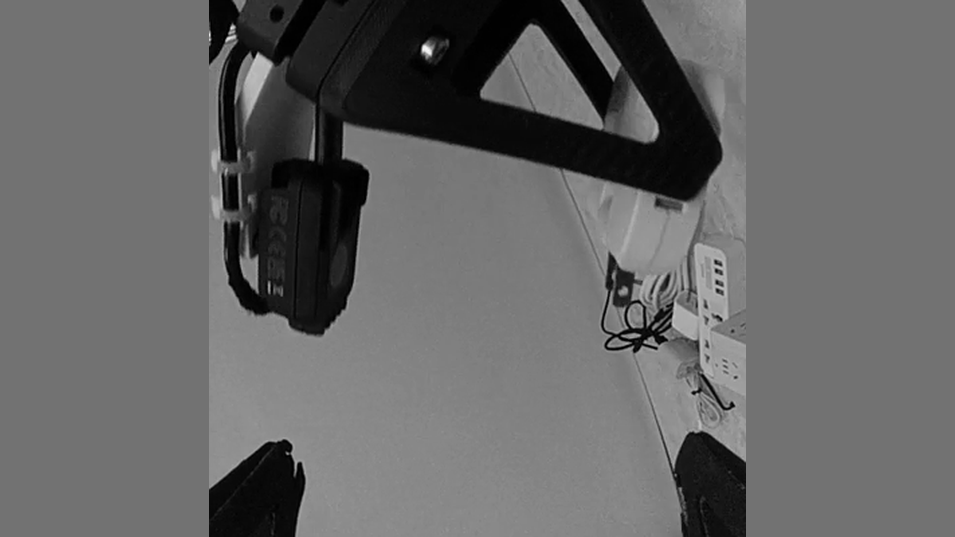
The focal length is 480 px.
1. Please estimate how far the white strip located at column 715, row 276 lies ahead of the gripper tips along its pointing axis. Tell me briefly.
30.4 cm or so.
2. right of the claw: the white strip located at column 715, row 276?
Yes.
